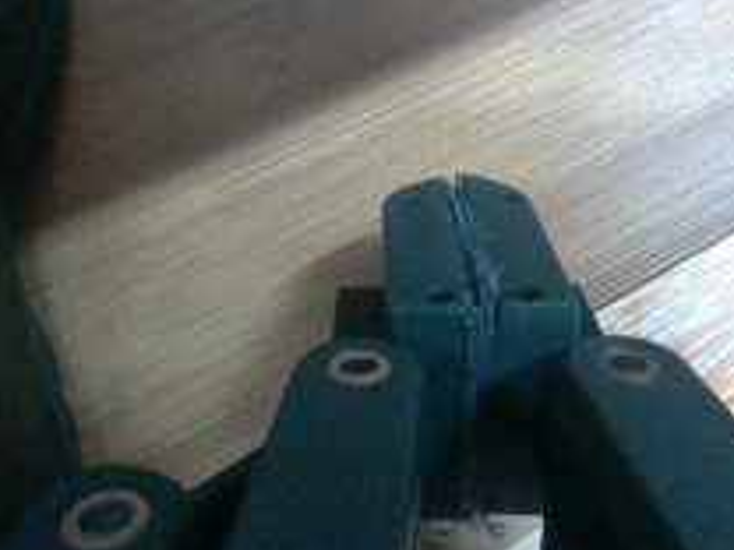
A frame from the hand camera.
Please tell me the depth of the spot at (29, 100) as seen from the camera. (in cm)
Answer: Approximately 14.0 centimeters.
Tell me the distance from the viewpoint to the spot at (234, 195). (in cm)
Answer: Approximately 12.9 centimeters.
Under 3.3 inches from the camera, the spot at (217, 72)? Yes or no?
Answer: No.
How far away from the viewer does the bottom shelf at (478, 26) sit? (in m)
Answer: Approximately 0.142 meters.
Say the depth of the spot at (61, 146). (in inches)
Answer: Approximately 5.4 inches.
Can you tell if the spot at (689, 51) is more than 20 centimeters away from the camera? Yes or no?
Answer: No.
